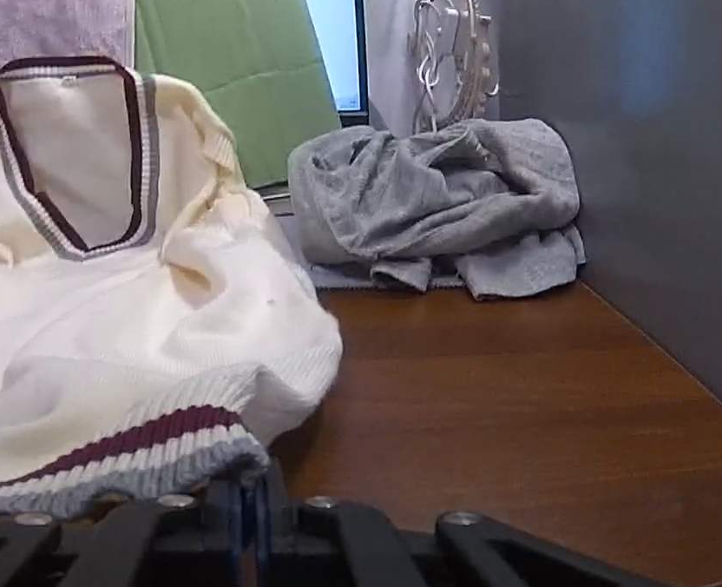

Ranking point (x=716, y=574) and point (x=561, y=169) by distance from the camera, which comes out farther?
point (x=561, y=169)
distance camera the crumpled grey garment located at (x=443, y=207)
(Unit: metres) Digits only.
0.423
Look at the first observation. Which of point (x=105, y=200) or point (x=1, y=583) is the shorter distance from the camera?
point (x=1, y=583)
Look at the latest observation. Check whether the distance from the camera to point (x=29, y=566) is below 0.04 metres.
No.
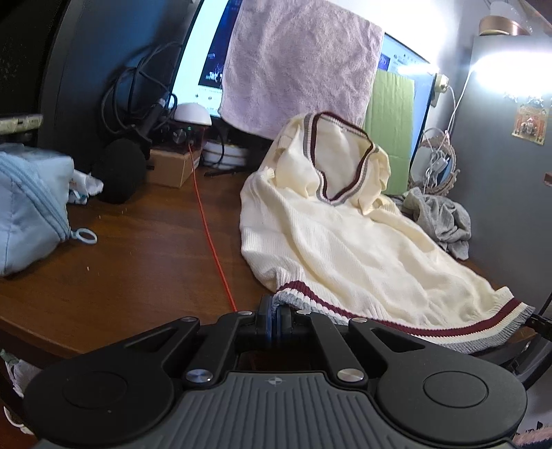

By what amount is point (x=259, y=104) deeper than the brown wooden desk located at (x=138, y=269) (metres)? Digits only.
0.266
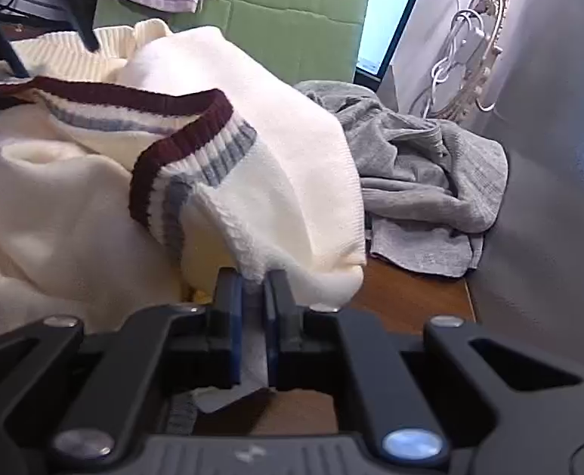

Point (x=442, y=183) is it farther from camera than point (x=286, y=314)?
Yes.
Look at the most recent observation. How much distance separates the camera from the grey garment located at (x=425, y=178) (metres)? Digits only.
0.475
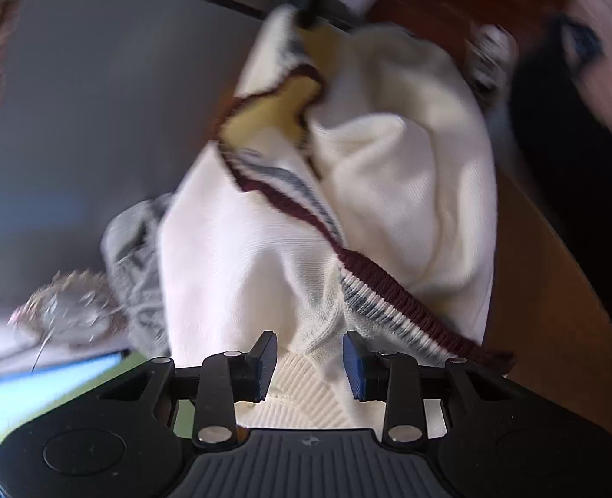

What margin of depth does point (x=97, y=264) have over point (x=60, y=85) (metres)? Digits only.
0.221
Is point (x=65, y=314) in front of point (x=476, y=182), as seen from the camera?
No.
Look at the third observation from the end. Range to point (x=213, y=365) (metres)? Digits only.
0.064
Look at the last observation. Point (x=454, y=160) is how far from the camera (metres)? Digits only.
0.138
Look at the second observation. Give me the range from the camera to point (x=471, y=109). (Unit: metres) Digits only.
0.498
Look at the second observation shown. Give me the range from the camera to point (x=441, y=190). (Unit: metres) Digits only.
0.569
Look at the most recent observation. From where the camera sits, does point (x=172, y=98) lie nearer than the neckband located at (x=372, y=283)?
No.
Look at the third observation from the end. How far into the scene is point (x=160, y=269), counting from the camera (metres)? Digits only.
0.191
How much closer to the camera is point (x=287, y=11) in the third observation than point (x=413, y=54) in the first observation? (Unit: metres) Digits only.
0.108
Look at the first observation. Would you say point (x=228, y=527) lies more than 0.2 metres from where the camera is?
No.
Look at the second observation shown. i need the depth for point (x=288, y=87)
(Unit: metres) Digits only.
0.437
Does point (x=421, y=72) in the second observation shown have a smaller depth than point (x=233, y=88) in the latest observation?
No.
